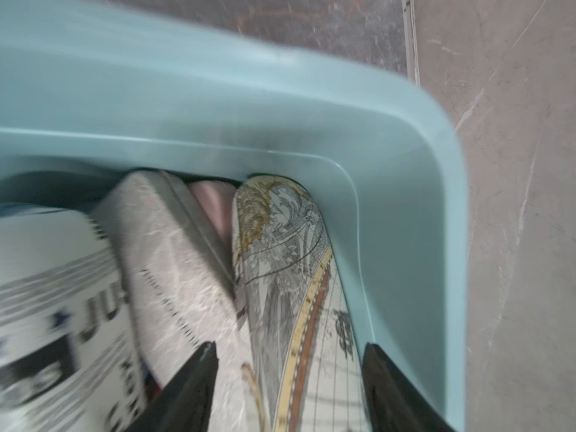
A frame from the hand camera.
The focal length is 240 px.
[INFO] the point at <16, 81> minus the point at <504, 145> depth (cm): -21.6
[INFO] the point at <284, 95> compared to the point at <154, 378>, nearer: point at <284, 95>
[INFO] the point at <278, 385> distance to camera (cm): 10.6
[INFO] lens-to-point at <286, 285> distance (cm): 12.5
